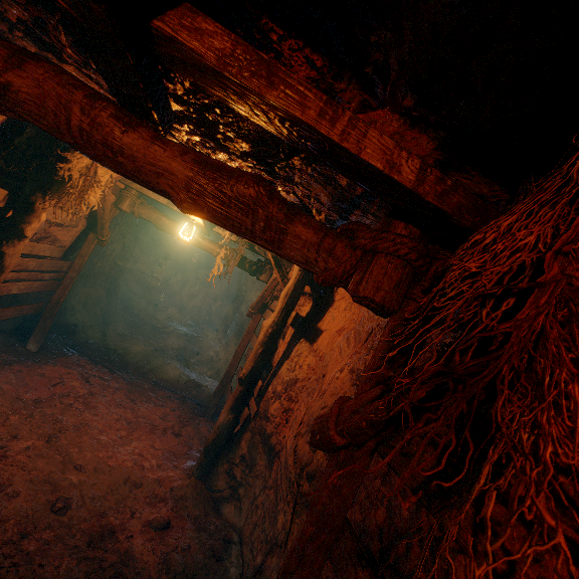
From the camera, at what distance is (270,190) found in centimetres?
191

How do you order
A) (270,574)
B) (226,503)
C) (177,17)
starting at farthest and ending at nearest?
(226,503) → (270,574) → (177,17)

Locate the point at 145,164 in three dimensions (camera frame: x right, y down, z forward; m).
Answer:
(-0.81, -0.71, 1.82)

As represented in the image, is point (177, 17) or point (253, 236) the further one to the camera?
point (253, 236)

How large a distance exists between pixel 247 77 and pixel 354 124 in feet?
1.65

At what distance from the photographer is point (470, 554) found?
0.80 metres

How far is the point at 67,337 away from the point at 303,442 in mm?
8102

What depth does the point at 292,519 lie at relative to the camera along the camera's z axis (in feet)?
10.9

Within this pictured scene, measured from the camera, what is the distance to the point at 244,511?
15.9 ft

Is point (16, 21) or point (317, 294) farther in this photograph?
point (317, 294)

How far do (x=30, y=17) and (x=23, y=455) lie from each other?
16.3 ft

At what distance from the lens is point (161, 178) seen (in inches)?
73.3

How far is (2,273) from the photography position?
4779 mm

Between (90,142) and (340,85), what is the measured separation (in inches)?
54.6

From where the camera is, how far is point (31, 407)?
5.52 metres

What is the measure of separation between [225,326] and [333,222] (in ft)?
45.9

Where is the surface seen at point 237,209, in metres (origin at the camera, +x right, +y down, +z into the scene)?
(-0.31, -0.48, 1.92)

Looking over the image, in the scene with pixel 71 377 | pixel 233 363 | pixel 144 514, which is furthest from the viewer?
pixel 233 363

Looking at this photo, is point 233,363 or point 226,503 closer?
point 226,503

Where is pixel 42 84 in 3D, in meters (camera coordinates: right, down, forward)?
(-1.27, -1.05, 1.66)

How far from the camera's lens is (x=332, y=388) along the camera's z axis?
3.77 metres

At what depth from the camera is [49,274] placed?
6855 mm

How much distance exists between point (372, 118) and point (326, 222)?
1977mm
